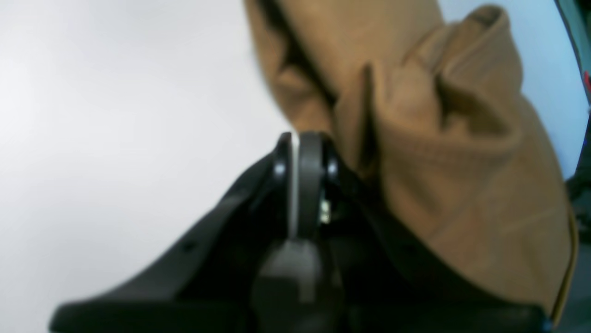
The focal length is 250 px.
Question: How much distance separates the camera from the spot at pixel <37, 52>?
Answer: 64 mm

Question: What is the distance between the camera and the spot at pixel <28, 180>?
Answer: 63 mm

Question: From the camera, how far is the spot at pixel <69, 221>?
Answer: 66 mm

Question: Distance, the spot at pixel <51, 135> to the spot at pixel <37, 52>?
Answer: 22 mm

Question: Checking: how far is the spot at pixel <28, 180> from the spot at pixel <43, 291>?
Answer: 29 mm

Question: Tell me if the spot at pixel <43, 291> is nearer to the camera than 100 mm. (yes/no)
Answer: Yes

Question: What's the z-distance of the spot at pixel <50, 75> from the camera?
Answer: 65 mm

